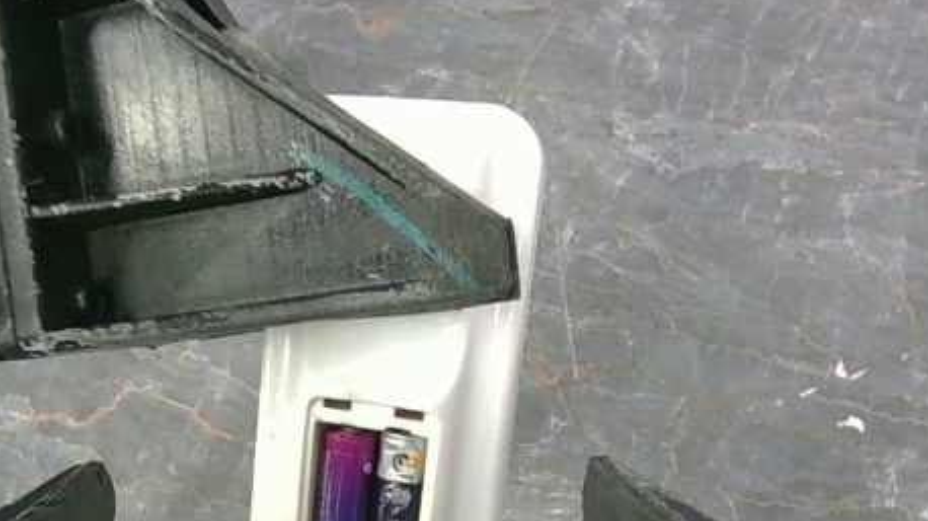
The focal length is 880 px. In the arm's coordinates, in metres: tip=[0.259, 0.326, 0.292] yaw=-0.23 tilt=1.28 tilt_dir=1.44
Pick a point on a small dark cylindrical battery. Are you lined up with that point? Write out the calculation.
Small dark cylindrical battery: pixel (396, 519)
Going straight down, the gripper lands at: (367, 499)
Gap right in the image ≈ 0.005 m
Gap up in the image ≈ -0.003 m
Image right, in the arm's axes = (cos(yaw), sin(yaw)) = (cos(-0.23), sin(-0.23)) = (0.974, -0.228)
Image up, in the arm's axes = (-sin(yaw), cos(yaw)) = (0.228, 0.974)
Move = gap right × image right + gap up × image up = 0.005 × (0.974, -0.228) + (-0.003) × (0.228, 0.974) = (0.004, -0.004) m
Goal = tip + move = (0.259, 0.326) + (0.004, -0.004) = (0.263, 0.322) m
Distance to move = √(0.004² + (-0.004)²) = 0.006 m
Lined up (within 0.02 m)? 0.006 < 0.02, so yes
